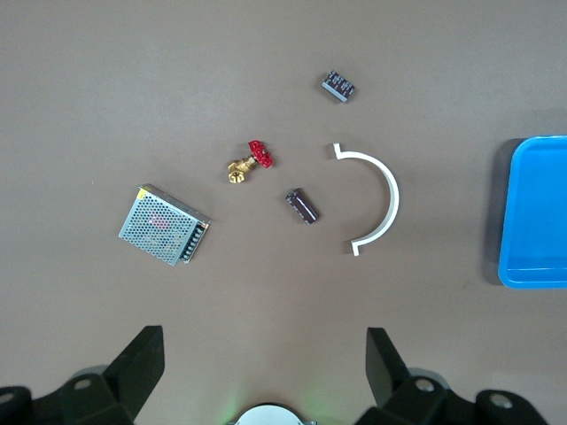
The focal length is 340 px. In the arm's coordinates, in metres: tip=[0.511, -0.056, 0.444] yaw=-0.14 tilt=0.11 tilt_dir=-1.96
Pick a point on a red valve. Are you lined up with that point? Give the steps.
Red valve: at (260, 154)
Where the gripper would land: (287, 202)
Error right in the image ≈ -0.039 m
Error up in the image ≈ 0.083 m
Image right, in the arm's axes = (cos(yaw), sin(yaw)) = (cos(-0.14), sin(-0.14)) = (0.990, -0.140)
Image up, in the arm's axes = (-sin(yaw), cos(yaw)) = (0.140, 0.990)
Move = error right × image right + error up × image up = -0.039 × (0.990, -0.140) + 0.083 × (0.140, 0.990) = (-0.027, 0.088) m
New position = tip + move = (0.511, -0.056) + (-0.027, 0.088) = (0.484, 0.032) m
Length of the move = √((-0.027)² + 0.088²) = 0.092 m
Lined up (within 0.02 m)? 0.092 ≥ 0.02, so no
